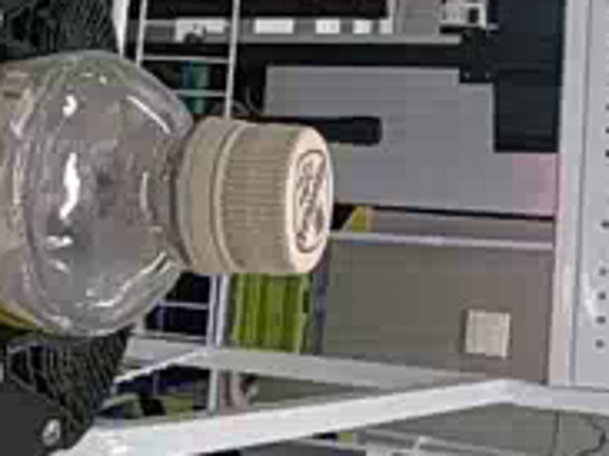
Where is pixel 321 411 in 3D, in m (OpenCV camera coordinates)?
(0.009, 0.092, 0.370)

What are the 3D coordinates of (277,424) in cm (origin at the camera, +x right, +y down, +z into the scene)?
(-1.2, 9.3, 35.1)

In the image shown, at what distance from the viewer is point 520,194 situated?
6.838 ft

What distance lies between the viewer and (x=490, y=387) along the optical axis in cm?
47.0

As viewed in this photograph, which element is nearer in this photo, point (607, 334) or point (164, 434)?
point (164, 434)

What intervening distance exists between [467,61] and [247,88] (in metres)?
1.060

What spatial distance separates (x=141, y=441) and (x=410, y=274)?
6.178 feet

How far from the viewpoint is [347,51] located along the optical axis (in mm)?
1464

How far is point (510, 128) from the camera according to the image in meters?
1.470

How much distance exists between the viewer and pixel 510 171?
6.868 feet

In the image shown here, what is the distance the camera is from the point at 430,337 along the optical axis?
2.113 m

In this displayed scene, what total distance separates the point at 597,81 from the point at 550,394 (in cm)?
21.4

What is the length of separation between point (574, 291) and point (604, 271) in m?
0.024

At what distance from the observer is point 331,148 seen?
226.2 cm

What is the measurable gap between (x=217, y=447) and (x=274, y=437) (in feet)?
0.105

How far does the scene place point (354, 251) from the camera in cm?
220.4

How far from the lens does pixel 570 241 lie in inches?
18.63

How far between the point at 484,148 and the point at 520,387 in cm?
172.0

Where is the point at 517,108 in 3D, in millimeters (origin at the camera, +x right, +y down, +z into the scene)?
(437, -246, 1435)
